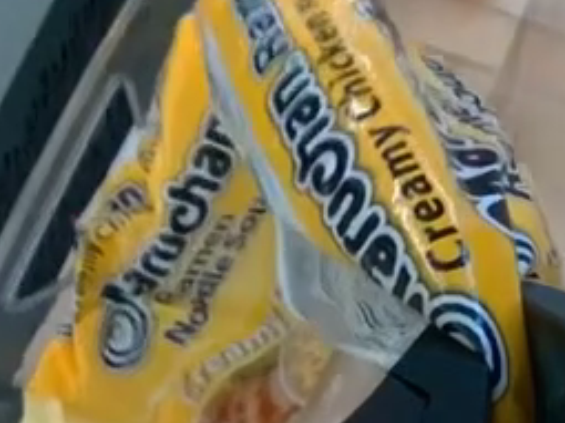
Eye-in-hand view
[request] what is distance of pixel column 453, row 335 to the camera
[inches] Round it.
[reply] around 3 inches
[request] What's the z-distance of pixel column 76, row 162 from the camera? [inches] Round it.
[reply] around 9 inches
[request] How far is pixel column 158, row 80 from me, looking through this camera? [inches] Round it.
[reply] around 9 inches
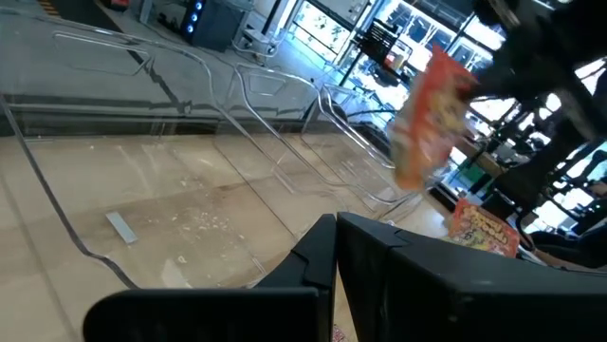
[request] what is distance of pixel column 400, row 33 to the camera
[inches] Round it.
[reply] around 93 inches
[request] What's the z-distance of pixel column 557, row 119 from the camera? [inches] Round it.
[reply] around 12 inches
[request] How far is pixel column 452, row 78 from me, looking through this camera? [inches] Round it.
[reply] around 11 inches
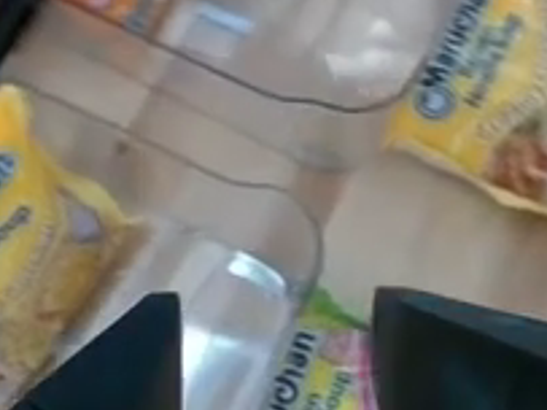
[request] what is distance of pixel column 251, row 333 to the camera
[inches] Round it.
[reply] around 19 inches
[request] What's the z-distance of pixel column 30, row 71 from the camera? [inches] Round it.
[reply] around 21 inches
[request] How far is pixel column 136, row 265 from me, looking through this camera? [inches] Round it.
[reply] around 19 inches
